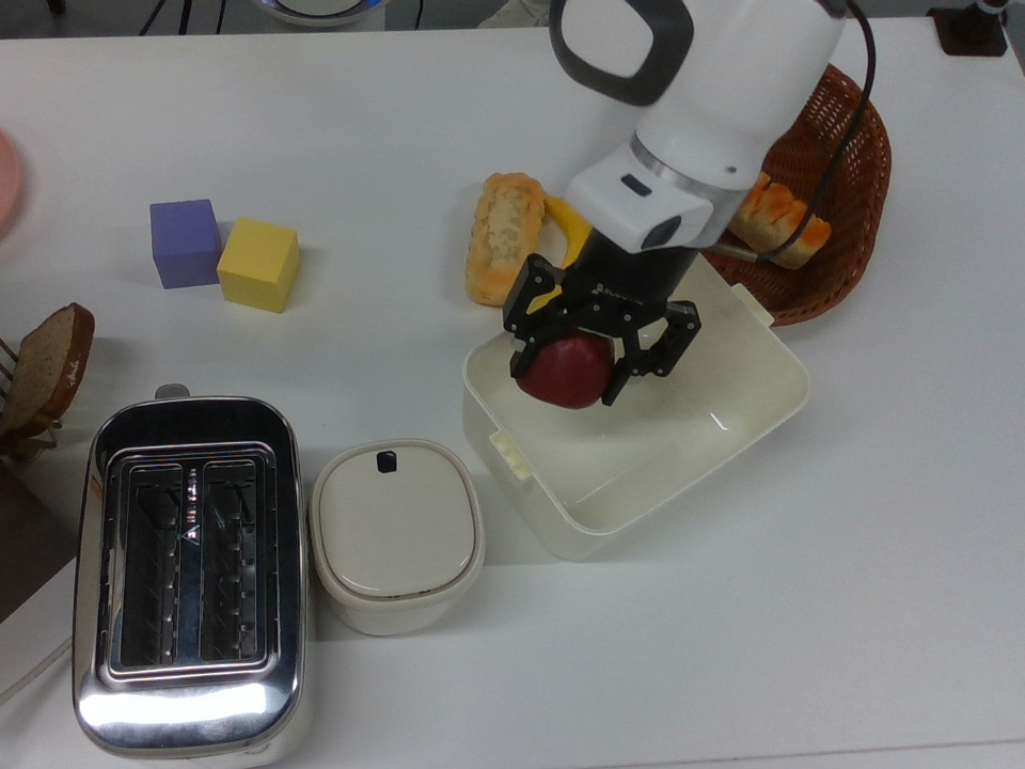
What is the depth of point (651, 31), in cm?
58.3
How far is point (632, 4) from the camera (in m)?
0.585
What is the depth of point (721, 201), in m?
0.622
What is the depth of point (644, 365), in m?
0.761
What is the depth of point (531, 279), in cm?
70.7
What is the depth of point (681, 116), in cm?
60.2
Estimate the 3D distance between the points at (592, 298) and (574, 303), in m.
0.013
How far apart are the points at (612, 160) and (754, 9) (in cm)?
12.3
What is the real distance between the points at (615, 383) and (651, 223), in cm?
20.1
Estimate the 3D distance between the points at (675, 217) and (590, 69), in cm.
11.2
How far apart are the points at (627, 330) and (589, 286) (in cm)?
4.8
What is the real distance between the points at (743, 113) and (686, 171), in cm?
5.1
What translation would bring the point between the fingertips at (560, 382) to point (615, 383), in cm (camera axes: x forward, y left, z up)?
-1.6, -4.2, -0.1
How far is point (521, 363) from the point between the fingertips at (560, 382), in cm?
4.6
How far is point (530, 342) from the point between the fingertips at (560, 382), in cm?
6.1
